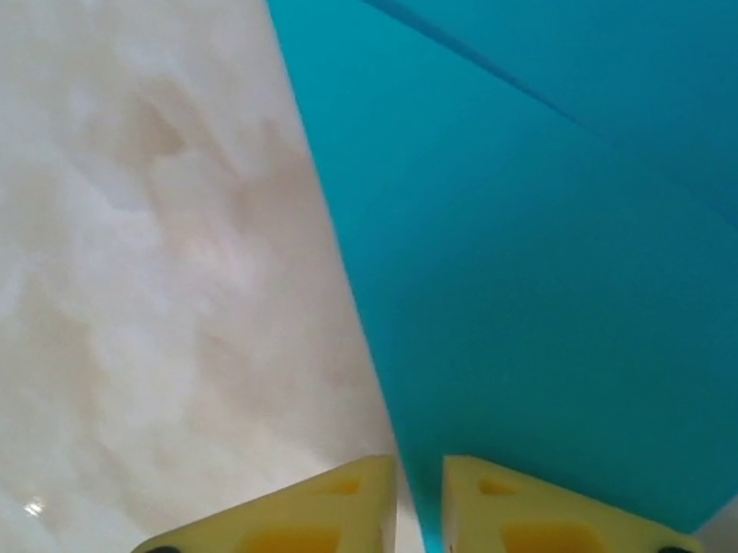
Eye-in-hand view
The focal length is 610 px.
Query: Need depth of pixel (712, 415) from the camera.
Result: roughly 74 mm
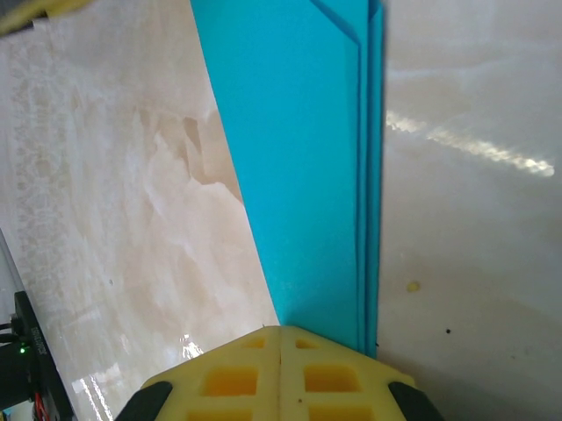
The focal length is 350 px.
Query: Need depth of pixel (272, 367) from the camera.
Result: roughly 69 mm
